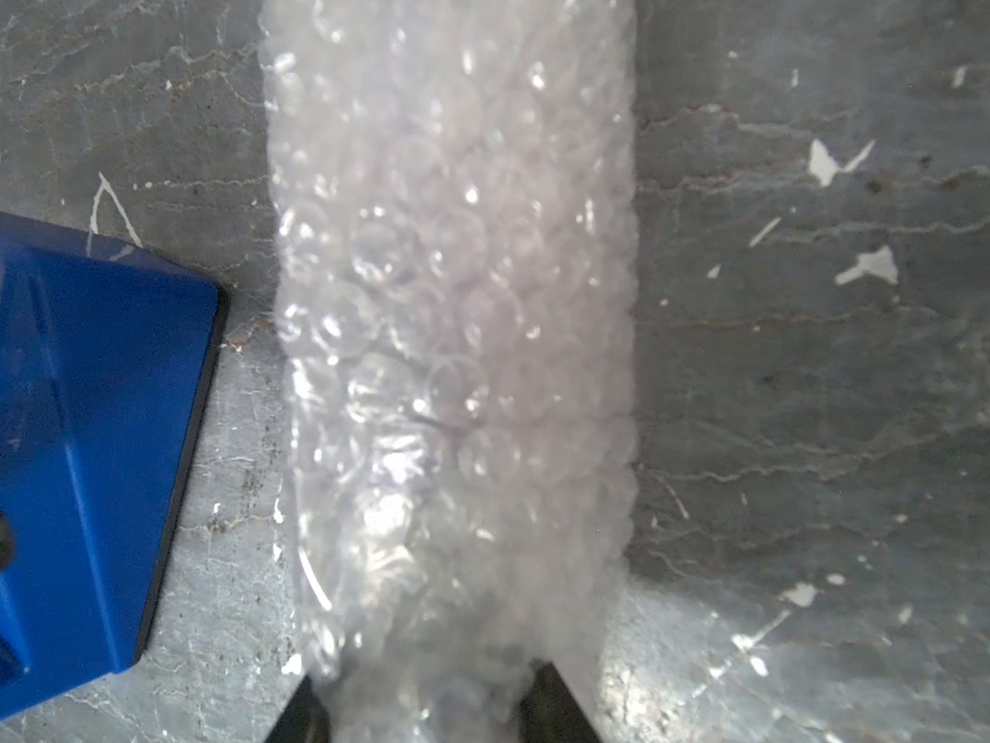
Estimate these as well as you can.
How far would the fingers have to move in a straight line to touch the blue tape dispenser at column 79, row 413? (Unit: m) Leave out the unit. 0.120
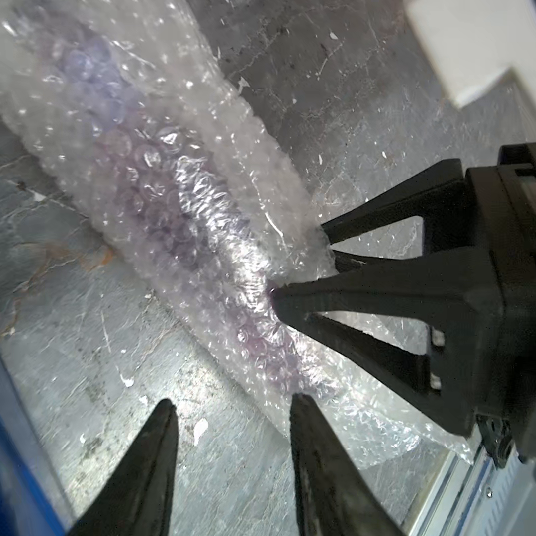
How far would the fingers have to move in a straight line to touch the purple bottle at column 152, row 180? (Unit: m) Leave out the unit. 0.087
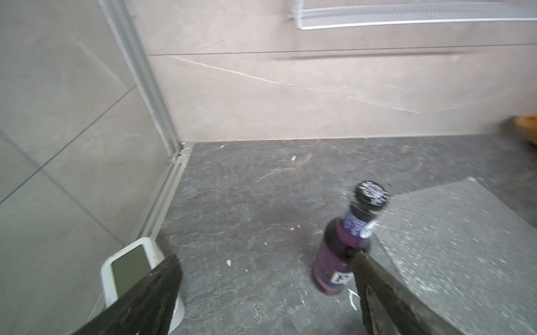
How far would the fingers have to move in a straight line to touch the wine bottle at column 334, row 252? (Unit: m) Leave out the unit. 0.156
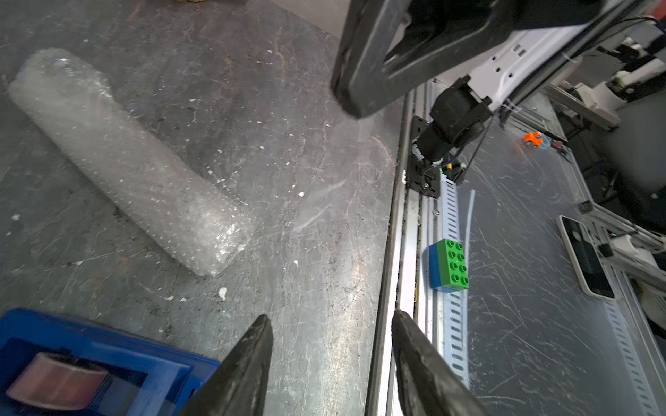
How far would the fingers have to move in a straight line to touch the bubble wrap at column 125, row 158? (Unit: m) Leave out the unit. 0.267
